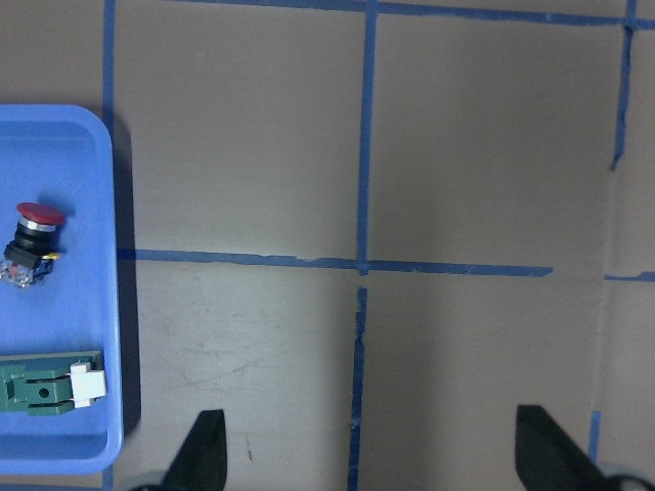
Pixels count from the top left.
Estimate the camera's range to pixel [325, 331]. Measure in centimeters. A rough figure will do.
46 cm
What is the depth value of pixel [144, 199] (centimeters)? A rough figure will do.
44 cm
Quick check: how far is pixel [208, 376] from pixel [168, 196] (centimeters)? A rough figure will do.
18 cm
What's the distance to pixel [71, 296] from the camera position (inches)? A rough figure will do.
18 in
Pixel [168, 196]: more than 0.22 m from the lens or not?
yes
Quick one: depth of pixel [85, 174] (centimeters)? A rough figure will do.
44 cm
